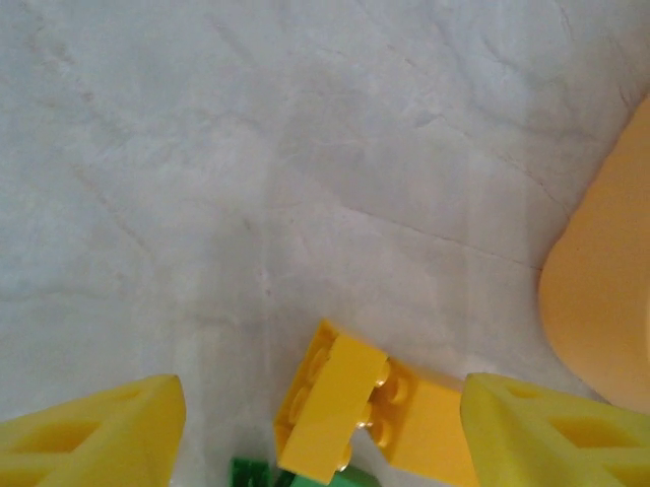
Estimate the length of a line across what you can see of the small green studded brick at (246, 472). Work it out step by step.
Actual size ≈ 1.5 cm
Edge pixels: (231, 472), (269, 472)
Apparent size = 269 - 231 = 38 px
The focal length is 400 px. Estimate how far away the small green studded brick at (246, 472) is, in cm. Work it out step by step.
Depth = focal length * actual size / apparent size = 400 * 1.5 / 38 = 15.8 cm
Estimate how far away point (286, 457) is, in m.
0.13
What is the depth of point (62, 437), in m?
0.07
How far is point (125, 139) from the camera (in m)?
0.15
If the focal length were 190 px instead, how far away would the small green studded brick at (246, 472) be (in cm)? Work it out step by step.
Depth = focal length * actual size / apparent size = 190 * 1.5 / 38 = 7.5 cm
